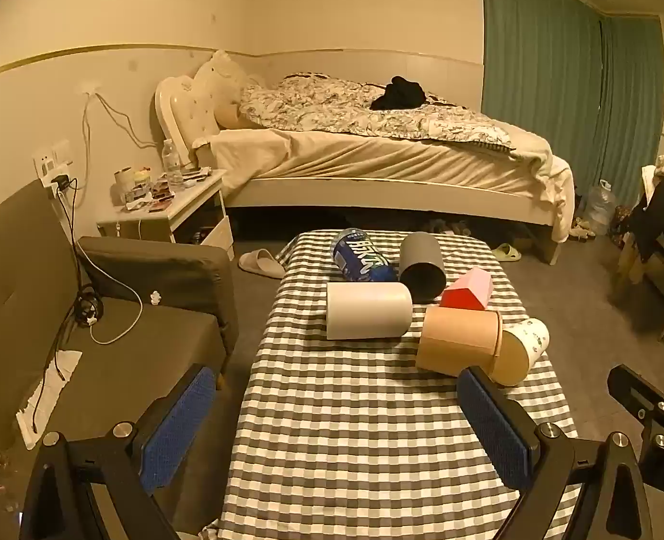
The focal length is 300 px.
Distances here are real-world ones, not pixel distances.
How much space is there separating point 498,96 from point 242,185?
2534 mm

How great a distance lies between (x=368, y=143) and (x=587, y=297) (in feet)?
4.60

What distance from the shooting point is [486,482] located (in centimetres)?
20.5

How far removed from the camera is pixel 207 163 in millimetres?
1309

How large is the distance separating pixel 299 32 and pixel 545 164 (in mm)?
2320

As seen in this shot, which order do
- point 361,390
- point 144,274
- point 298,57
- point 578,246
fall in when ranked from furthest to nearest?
point 298,57 → point 578,246 → point 144,274 → point 361,390

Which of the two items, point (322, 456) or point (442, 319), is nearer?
point (322, 456)

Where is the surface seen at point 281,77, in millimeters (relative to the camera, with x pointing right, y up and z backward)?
(-474, 1794, -2303)

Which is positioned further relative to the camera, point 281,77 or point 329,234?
point 281,77

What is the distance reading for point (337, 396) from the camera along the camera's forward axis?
11.94 inches

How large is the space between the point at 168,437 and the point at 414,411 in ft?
0.91

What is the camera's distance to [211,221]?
1319mm

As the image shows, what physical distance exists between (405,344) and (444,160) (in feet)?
3.60

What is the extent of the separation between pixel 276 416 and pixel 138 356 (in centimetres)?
50.1

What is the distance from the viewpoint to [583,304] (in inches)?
43.65

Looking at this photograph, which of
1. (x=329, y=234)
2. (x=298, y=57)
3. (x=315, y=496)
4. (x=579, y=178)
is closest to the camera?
(x=315, y=496)

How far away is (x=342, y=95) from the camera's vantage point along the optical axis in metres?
1.62

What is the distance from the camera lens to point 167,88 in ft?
3.45

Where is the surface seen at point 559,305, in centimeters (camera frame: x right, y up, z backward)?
(110.3, -16.0, -111.4)

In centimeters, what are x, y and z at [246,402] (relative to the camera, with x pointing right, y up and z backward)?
(-9.6, -14.7, -29.7)

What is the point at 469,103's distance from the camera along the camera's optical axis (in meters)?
2.25

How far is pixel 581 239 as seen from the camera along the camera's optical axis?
1660mm

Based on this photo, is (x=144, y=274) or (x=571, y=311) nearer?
(x=144, y=274)
